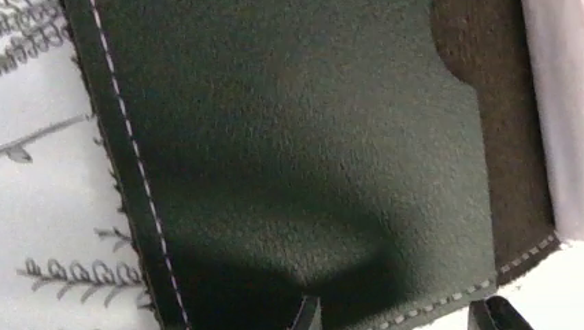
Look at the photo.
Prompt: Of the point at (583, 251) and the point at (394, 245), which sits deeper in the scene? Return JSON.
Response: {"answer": "point at (583, 251)"}

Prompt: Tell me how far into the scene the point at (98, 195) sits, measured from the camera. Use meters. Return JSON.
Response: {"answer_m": 0.091}

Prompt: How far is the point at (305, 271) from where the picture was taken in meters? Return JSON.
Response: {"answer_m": 0.099}

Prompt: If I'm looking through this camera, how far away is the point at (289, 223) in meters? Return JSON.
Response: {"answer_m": 0.097}

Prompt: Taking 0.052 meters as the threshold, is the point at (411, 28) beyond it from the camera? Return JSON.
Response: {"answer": true}

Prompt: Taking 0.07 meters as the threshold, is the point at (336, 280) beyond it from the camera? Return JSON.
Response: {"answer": true}

